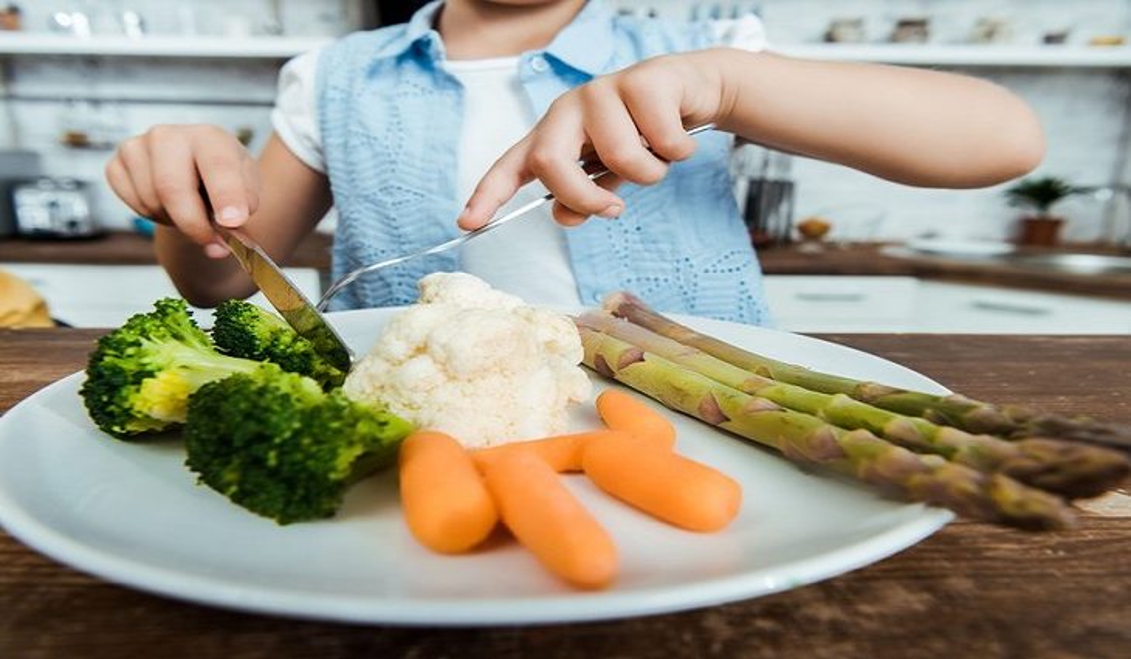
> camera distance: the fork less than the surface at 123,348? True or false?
false
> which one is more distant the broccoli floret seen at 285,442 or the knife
the knife
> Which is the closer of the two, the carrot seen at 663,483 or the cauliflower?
the carrot
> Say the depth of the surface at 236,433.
approx. 0.196 m
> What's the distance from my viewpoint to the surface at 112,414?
approx. 0.224 m
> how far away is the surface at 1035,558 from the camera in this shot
approx. 0.204 m
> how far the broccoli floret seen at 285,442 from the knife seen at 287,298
approx. 0.101 m
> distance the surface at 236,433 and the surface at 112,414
approx. 0.050 m
